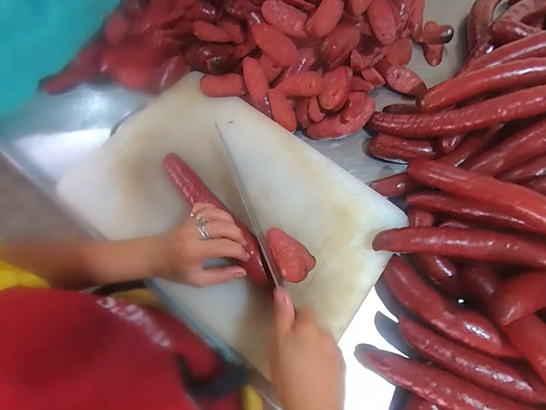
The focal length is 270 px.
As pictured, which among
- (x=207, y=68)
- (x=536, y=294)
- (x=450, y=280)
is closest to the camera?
(x=536, y=294)

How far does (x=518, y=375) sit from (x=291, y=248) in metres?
0.293

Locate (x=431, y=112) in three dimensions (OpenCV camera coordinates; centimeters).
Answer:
(24.0, -14.0, 41.6)

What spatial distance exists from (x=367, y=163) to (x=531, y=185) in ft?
0.691

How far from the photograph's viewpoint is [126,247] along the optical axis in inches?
12.87

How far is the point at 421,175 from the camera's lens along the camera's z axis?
1.288 ft

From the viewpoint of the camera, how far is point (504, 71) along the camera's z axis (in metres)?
0.386

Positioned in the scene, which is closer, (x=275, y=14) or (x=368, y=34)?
(x=275, y=14)

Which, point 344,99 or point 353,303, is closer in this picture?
point 353,303

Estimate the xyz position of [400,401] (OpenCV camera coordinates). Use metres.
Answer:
(0.162, 0.248, 0.346)

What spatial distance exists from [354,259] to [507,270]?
0.183 meters

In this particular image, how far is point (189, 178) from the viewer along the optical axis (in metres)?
0.375

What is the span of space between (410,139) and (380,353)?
1.039 feet

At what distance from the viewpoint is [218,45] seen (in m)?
0.455

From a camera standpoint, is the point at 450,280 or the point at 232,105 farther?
the point at 232,105

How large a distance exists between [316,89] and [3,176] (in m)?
1.480

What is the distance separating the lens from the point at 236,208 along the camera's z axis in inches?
16.05

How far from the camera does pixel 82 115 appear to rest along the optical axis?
45.4 centimetres

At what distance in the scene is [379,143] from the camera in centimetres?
44.5

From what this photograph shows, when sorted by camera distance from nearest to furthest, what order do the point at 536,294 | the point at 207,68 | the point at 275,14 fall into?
1. the point at 536,294
2. the point at 275,14
3. the point at 207,68

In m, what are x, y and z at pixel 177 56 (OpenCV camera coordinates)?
(-0.162, -0.251, 0.463)

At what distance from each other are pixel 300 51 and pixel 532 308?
1.494 feet

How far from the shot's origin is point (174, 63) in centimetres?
46.7
